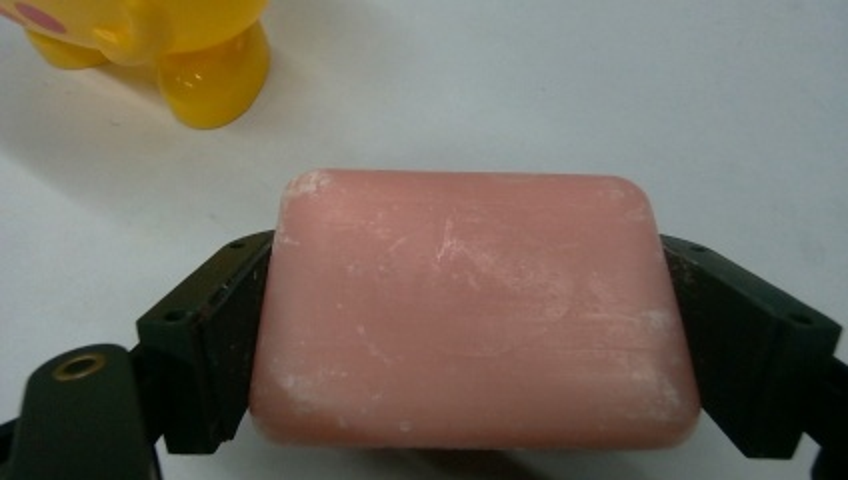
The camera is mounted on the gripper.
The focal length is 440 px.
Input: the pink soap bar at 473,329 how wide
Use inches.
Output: 1.9 inches
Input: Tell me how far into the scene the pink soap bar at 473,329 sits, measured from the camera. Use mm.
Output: 72 millimetres
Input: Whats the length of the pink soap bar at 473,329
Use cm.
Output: 7.2 centimetres
